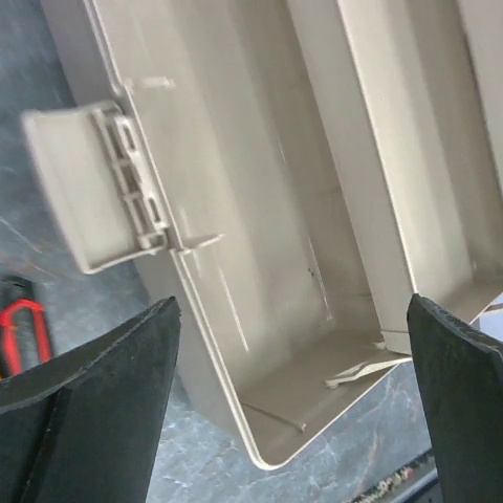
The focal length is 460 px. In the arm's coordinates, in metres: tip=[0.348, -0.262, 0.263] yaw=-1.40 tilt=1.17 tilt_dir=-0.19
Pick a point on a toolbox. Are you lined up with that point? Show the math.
Toolbox: pixel (269, 159)
Where the gripper would land, going straight down: (82, 319)
Gap right in the image ≈ 0.159 m
Gap up in the image ≈ 0.157 m
Image right, in the arm's axes = (cos(yaw), sin(yaw)) = (cos(-1.40), sin(-1.40)) = (0.170, -0.985)
Image up, in the arm's axes = (-sin(yaw), cos(yaw)) = (0.985, 0.170)
Move = gap right * image right + gap up * image up = 0.159 * (0.170, -0.985) + 0.157 * (0.985, 0.170) = (0.182, -0.130) m
New position = tip + move = (0.348, -0.262) + (0.182, -0.130) = (0.530, -0.392) m
Distance to move = sqrt(0.182^2 + (-0.130)^2) = 0.224 m
Lined up (within 0.02 m)? 0.224 >= 0.02, so no
